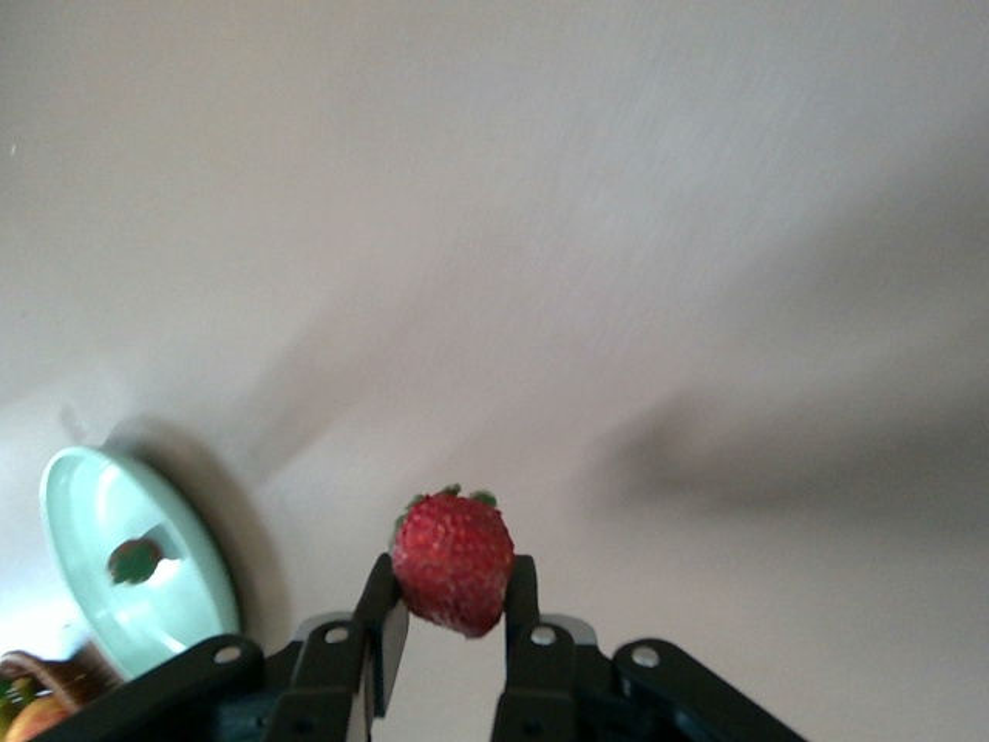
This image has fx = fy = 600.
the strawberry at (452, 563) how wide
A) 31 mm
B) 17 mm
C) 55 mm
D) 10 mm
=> A
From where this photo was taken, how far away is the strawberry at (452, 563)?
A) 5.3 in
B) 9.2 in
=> A
